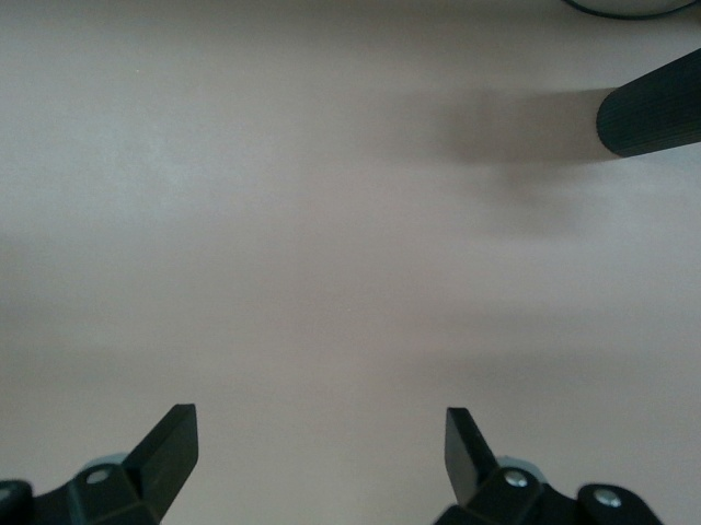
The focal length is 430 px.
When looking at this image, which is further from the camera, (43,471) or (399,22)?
(43,471)

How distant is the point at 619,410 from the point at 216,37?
0.773m

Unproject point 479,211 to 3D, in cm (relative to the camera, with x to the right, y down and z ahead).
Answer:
(17.4, -7.3, 58.5)

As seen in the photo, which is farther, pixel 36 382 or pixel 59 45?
pixel 36 382

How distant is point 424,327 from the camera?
0.599 meters

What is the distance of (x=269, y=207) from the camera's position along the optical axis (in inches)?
22.60

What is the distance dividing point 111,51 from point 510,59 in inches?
20.72

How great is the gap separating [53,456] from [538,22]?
90.3 centimetres

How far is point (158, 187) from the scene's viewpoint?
0.565 meters

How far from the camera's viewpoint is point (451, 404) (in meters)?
0.612

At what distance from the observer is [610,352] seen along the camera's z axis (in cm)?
61.3

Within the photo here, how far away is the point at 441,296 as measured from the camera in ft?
1.954

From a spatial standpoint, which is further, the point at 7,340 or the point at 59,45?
the point at 7,340

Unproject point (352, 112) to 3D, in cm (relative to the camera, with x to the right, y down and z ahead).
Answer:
(-0.2, -20.3, 56.5)

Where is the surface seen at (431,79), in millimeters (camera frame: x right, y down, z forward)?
(104, -247, 563)

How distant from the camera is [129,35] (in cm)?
54.4

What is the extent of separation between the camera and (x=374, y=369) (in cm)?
60.3

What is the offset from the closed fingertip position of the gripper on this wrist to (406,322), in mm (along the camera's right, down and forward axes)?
(86, 22, 434)

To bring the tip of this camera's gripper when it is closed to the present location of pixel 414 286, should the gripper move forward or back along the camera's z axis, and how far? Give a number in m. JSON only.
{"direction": "forward", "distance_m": 0.429}

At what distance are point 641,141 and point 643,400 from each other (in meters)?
0.380

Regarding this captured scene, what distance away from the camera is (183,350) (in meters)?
0.590

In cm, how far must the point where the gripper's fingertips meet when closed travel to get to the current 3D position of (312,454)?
50.1

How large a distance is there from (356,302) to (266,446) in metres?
0.248

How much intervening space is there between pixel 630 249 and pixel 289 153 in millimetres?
497

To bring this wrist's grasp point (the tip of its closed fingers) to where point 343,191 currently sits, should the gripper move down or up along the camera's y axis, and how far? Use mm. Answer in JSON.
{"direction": "up", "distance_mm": 158}
